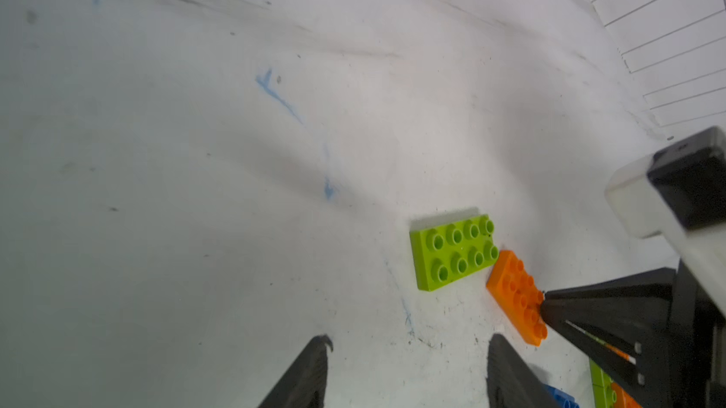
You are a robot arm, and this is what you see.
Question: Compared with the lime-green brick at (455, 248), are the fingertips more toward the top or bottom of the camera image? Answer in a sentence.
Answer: The fingertips are nearer the bottom of the camera image than the lime-green brick at (455, 248).

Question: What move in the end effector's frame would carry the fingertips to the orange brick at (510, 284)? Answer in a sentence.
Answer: It's 83 mm right, 64 mm down and 89 mm forward in the gripper's frame.

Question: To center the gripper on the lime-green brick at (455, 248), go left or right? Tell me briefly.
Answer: Hmm, right.

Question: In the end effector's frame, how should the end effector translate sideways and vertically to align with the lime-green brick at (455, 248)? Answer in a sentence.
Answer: Move 38 mm right and 24 mm down.

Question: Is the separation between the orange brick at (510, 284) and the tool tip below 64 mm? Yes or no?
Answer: No

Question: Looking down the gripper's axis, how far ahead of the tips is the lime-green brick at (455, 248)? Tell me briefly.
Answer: 77 mm or so.

